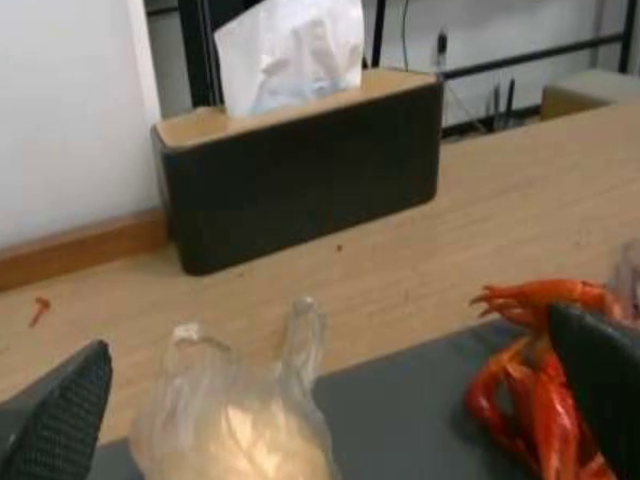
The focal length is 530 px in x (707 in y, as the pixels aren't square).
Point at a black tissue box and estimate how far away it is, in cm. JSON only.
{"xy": [298, 164], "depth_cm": 38.4}
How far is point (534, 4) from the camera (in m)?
2.569
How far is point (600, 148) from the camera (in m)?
0.480
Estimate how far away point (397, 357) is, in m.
0.295
